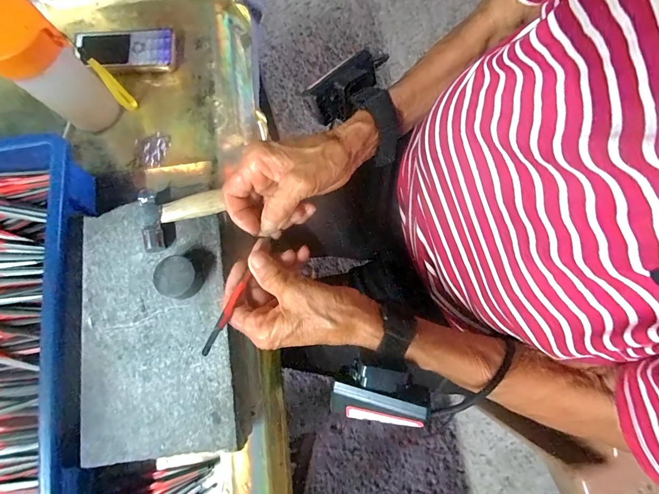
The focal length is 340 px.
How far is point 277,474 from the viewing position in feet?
1.177

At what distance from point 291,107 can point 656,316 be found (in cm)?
103.8

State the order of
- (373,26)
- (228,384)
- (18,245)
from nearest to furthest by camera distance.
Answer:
(228,384), (18,245), (373,26)

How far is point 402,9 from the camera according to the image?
1115mm

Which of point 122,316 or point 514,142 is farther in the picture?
point 122,316

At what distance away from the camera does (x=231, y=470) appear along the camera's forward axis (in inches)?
13.38

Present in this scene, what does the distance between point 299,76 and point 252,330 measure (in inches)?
39.94

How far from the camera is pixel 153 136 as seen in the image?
1.401 ft

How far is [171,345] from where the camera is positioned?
313mm

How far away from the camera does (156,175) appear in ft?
1.357

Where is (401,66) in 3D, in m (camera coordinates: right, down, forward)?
(0.220, -0.555, 1.057)

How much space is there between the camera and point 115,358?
1.017ft

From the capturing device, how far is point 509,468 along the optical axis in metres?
0.796

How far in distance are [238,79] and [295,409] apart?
2.323ft

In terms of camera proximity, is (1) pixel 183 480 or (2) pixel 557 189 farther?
(1) pixel 183 480

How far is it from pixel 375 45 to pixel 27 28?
1.003 metres

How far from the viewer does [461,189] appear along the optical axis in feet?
0.911

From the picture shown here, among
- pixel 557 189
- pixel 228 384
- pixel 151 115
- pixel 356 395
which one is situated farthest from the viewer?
pixel 151 115

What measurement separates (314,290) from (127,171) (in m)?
0.305

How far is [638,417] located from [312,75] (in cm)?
112.0

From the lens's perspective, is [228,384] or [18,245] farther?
[18,245]

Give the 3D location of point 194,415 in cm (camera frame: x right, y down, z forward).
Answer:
(-11.7, 14.6, 29.8)

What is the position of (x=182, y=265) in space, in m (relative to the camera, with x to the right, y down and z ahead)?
(-0.131, 0.017, 0.307)
